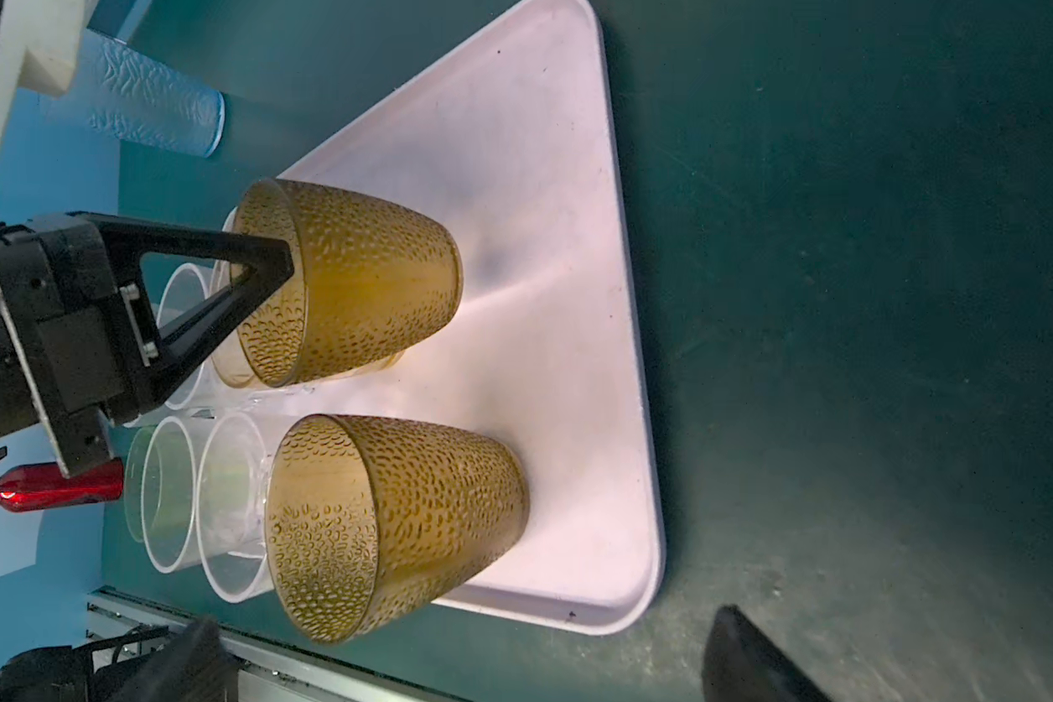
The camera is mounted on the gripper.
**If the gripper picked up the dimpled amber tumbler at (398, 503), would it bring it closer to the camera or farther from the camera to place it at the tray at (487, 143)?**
farther

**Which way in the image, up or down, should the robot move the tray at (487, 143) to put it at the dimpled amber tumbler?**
down

